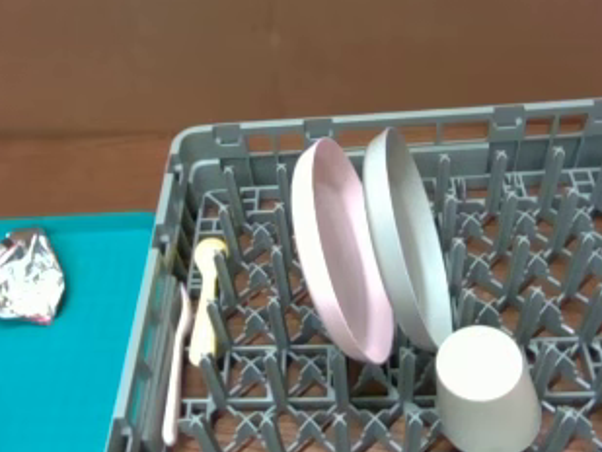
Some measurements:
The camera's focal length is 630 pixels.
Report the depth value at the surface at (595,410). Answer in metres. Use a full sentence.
Seen from the camera, the surface at (595,410) lies at a depth of 0.52 metres.
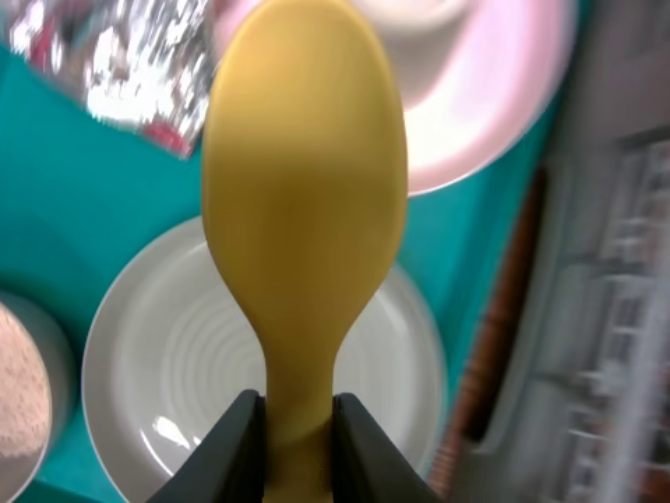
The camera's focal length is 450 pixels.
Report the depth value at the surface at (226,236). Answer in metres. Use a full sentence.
Seen from the camera, the surface at (226,236) lies at a depth of 0.09 metres.
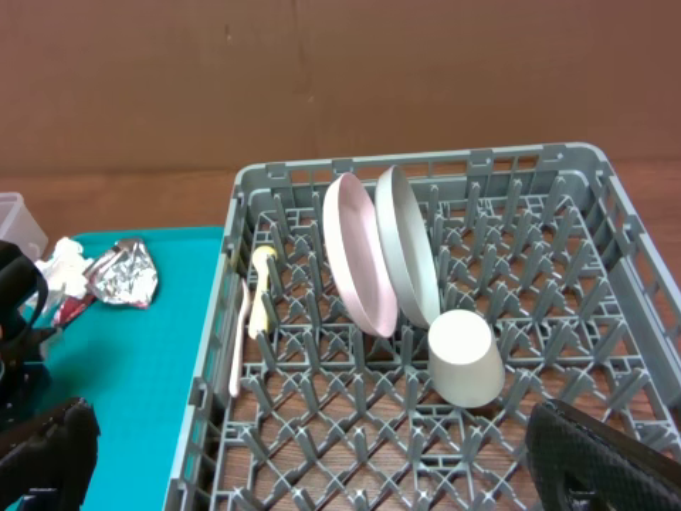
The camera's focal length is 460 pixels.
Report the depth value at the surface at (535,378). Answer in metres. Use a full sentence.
Seen from the camera, the surface at (535,378) lies at a depth of 0.50 metres.
